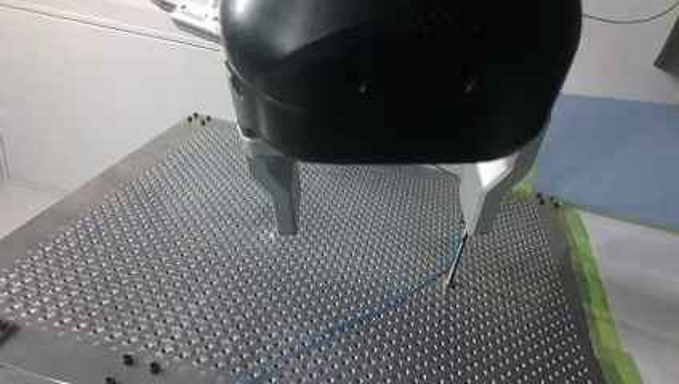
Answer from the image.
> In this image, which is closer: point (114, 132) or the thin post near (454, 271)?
The thin post near (454, 271).
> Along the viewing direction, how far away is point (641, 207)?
1.09 m.
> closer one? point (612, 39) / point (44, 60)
Point (612, 39).
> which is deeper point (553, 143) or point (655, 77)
Point (655, 77).
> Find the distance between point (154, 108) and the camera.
1.65 m.
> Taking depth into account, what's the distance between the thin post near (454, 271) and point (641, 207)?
0.65 m.
